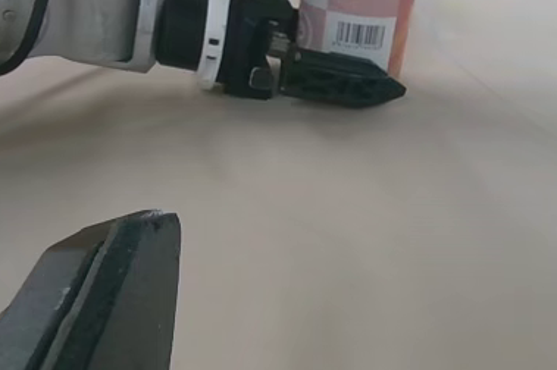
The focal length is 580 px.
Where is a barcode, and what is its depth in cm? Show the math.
Location: (353, 34)
Endpoints: (336, 33), (384, 38)
Apparent size = sqrt((384 - 336)^2 + (38 - 33)^2) = 48 px
Actual size ≈ 2.9 cm
Distance from the camera = focal length * actual size / apparent size = 580 * 2.9 / 48 = 35.0 cm
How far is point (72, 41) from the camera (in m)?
0.302
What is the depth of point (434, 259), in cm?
22.7
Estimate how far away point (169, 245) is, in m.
0.093
